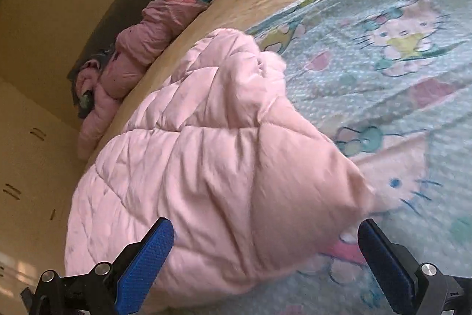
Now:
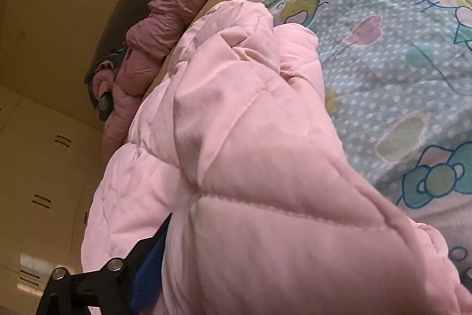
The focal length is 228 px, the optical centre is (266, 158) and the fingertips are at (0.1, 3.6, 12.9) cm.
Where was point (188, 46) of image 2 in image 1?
[194, 61]
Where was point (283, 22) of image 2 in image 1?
[263, 50]
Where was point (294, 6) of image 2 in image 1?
[273, 38]
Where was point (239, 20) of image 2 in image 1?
[244, 47]
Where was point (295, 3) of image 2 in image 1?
[274, 36]
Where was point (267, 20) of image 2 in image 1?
[258, 49]
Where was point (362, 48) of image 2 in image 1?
[315, 73]
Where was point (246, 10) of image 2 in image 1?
[243, 40]
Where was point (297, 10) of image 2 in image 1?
[275, 41]
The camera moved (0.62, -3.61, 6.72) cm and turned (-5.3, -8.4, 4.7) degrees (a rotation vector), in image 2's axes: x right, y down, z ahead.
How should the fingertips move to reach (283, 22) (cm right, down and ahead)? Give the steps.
In image 1: (263, 50)
Lens distortion: too large to triangulate
Depth: about 20.9 cm
Right of the camera: about 1.8 cm
Down from the camera: about -14.3 cm
Offset = (right, down, depth) - fingertips = (1.8, -14.3, 20.9) - (0.1, 3.6, 12.9) = (1.7, -17.9, 8.0) cm
Between the fingers? no
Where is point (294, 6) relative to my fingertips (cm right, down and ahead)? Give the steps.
In image 1: (273, 38)
Lens distortion: too large to triangulate
Depth: about 19.9 cm
Right of the camera: about 2.9 cm
Down from the camera: about -15.9 cm
Offset = (right, down, depth) - fingertips = (2.9, -15.9, 19.9) - (0.1, 3.6, 12.9) = (2.8, -19.5, 7.0) cm
Between the fingers? no
